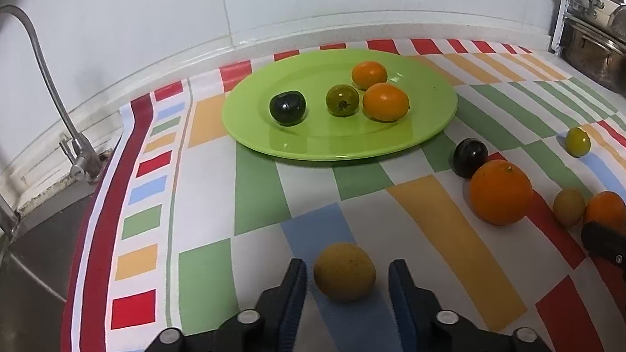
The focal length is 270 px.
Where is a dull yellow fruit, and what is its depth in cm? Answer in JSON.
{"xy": [344, 271], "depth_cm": 11.2}
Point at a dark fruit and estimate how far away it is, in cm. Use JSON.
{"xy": [286, 109], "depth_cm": 20.5}
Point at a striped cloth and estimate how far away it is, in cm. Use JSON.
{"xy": [261, 189], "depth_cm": 17.8}
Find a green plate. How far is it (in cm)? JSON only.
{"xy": [261, 136], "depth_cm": 19.1}
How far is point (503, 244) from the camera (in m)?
0.14
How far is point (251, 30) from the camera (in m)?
0.29
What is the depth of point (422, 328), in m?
0.07
